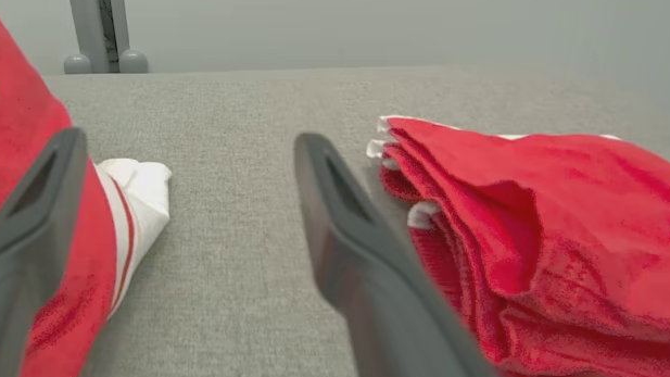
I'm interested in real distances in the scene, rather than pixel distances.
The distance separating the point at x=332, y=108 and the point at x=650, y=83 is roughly sixty-five centimetres.
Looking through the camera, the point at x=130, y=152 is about thirty centimetres away.
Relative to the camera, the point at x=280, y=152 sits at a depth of thirty-two centimetres.
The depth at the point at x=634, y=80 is eighty-four centimetres.
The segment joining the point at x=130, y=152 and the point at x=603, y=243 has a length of twenty-three centimetres.
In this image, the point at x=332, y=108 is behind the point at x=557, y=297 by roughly eighteen centimetres.
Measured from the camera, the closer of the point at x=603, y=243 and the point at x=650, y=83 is the point at x=603, y=243.
